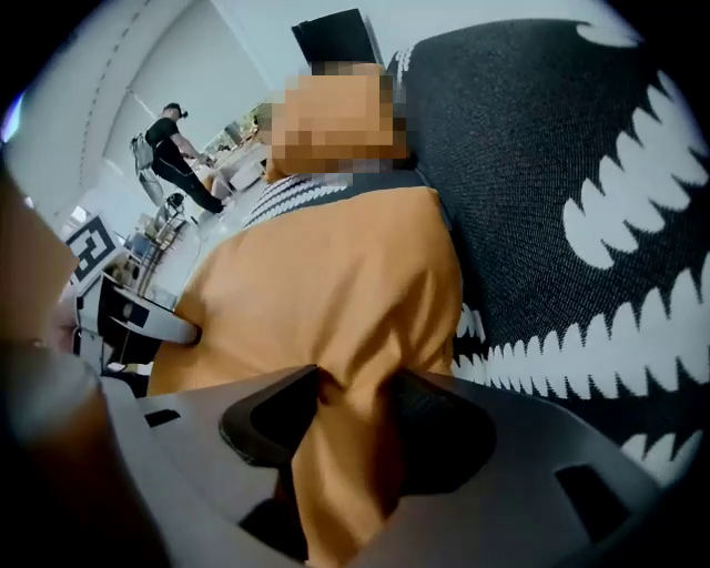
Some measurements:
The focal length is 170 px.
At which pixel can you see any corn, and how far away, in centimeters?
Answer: I can't find the corn in this picture.
